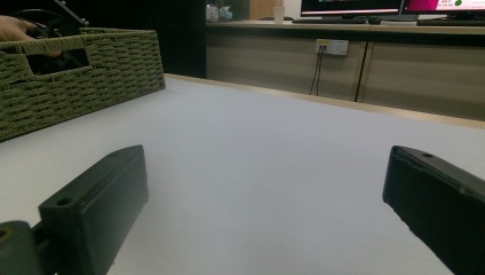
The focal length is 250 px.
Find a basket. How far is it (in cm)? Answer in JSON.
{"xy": [80, 80], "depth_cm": 39.3}
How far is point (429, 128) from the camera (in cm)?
35.0
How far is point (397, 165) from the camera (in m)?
0.084
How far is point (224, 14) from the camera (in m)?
1.885
